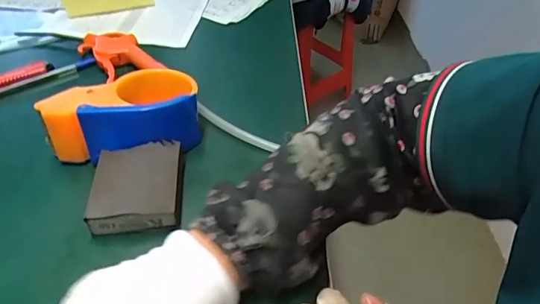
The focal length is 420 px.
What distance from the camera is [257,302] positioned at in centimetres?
28.8

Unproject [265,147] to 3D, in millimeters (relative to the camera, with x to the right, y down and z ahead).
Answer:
(-4, -5, 407)

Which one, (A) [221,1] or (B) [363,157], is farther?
(A) [221,1]

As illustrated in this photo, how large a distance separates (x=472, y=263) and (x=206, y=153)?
1.451 feet

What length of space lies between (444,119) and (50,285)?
29.8 cm

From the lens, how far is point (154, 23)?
651mm

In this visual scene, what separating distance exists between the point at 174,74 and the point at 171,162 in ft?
0.340

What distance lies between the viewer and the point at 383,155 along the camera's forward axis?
282mm

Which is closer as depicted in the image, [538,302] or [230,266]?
[538,302]

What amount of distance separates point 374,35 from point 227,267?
2437mm

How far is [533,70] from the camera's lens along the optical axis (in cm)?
23.6

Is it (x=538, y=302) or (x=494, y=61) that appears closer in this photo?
(x=538, y=302)

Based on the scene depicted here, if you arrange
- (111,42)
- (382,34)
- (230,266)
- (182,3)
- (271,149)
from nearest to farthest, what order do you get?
(230,266)
(271,149)
(111,42)
(182,3)
(382,34)

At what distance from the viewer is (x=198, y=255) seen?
265 mm

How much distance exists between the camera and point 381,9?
2309mm

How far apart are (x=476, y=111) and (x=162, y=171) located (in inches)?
9.63

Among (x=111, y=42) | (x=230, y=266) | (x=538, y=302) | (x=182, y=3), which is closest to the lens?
(x=538, y=302)

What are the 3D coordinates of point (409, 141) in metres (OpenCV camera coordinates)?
(0.092, -0.007, 0.280)

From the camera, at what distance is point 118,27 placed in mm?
646

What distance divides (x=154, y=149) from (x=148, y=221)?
0.242 feet

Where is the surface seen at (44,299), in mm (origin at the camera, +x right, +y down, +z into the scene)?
(-162, 106, 304)

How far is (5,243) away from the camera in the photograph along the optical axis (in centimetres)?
34.2

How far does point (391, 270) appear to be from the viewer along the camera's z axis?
631mm
